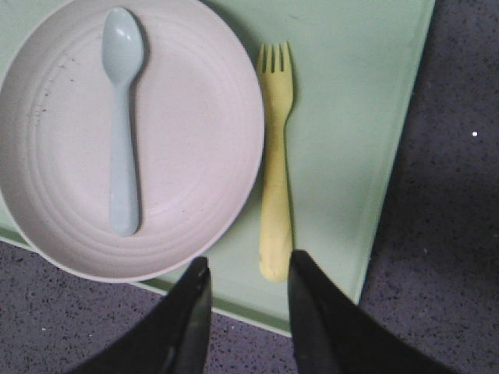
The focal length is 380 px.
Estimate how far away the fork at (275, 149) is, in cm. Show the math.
Real span ~ 15.5 cm
Opposite edges: (274, 46), (278, 281)
Apparent span = sqrt((278 - 274)**2 + (281 - 46)**2) = 235 px
Depth = focal length * real span / apparent span = 380 * 15.5 / 235 = 25.1 cm
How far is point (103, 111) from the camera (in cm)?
28.0
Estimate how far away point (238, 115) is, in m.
0.25
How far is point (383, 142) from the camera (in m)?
0.24
